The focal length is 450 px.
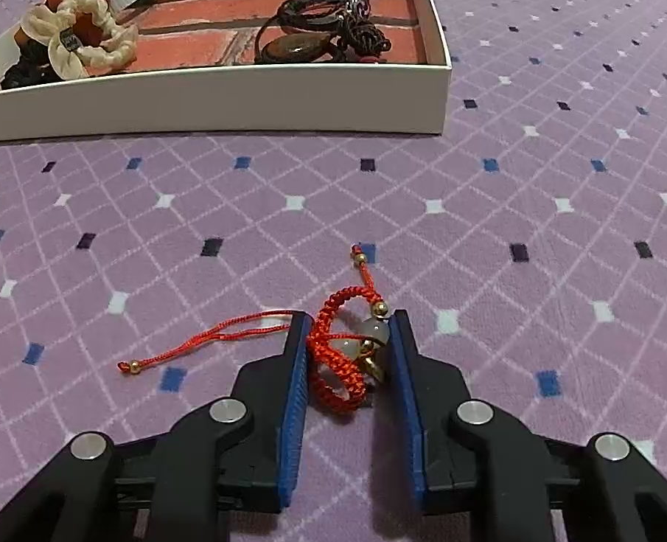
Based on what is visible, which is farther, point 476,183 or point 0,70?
point 0,70

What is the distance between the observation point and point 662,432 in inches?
3.90

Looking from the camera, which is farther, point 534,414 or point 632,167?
point 632,167

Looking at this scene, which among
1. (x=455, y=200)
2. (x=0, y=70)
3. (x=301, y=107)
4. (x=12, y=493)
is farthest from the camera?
(x=0, y=70)

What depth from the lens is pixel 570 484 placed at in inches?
2.65

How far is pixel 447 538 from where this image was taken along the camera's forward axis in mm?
91

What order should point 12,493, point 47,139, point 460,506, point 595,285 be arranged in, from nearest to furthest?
point 460,506, point 12,493, point 595,285, point 47,139

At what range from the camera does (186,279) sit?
146 millimetres

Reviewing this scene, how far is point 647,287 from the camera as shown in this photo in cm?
13.1

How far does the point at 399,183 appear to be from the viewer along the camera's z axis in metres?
0.17

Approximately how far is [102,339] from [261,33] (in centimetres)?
23.0

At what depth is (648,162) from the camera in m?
0.17

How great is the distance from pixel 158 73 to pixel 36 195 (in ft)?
0.27

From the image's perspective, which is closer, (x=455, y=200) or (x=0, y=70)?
(x=455, y=200)

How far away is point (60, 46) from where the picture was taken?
221 mm

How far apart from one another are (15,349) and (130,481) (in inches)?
3.67

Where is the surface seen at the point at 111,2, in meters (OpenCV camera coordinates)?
(-0.183, -0.210, 0.289)

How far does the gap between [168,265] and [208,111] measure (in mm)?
83

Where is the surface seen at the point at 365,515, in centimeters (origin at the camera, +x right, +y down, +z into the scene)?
(0.7, 5.8, 9.7)

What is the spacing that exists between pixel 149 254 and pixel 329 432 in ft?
0.29

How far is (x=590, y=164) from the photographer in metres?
0.17

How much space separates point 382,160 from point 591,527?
0.16 metres

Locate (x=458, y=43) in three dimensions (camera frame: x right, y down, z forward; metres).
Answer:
(0.080, -0.143, 0.256)
